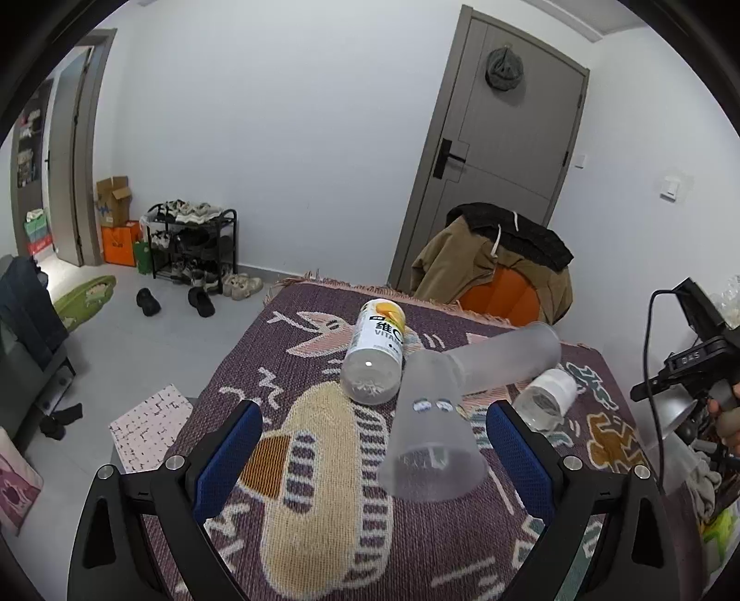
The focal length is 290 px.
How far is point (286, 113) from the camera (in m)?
1.218
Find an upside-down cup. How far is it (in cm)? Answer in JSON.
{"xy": [429, 444], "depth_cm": 18.1}
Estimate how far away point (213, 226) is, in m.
1.413
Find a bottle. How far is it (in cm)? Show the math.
Location: (374, 356)
Opposite edges: (348, 347), (403, 358)
Span in the image = sqrt((403 - 348)**2 + (358 - 347)**2) = 56 px
Actual span ~ 5.8 cm
Depth = focal length * actual span / span in the image = 290 * 5.8 / 56 = 30.0 cm
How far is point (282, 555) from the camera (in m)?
0.152
